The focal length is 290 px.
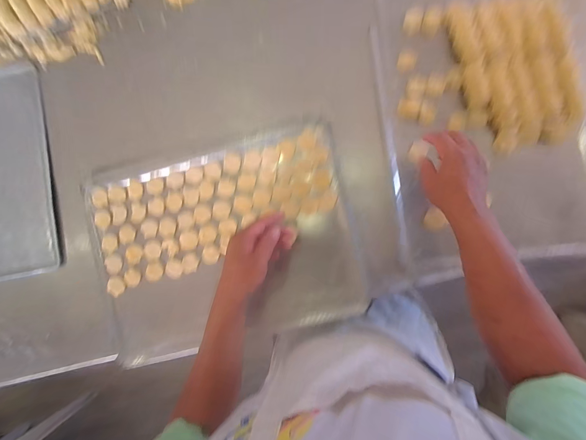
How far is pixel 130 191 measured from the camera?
53.9cm

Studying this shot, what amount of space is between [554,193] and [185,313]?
2.197 feet

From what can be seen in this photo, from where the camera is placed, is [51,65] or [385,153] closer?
[385,153]

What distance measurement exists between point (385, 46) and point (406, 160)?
209 mm

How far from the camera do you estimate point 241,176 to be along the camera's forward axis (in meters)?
0.52

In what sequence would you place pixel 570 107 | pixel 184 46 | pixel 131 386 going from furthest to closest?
pixel 131 386 → pixel 184 46 → pixel 570 107

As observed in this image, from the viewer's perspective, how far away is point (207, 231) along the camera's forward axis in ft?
1.72

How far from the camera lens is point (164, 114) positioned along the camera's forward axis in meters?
0.54

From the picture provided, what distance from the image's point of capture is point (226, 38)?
57.0 centimetres

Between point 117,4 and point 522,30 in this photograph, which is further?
point 117,4

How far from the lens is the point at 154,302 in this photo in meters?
0.54

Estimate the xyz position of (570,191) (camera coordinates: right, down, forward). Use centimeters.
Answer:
(45.8, -4.7, 48.2)

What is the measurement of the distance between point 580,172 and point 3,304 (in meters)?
1.12

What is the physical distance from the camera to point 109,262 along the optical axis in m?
0.54

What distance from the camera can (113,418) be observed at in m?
1.60

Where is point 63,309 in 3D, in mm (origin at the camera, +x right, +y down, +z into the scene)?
(-484, 189, 617)

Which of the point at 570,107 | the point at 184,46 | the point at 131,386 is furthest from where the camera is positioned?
the point at 131,386

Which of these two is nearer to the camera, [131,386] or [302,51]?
[302,51]

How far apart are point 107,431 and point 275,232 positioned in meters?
1.90

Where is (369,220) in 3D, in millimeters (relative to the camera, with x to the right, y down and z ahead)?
(132, 2, 505)

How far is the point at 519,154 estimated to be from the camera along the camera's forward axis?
49.5cm

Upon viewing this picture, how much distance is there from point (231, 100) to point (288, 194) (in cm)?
20.5

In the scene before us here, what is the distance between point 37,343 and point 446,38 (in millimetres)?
1012
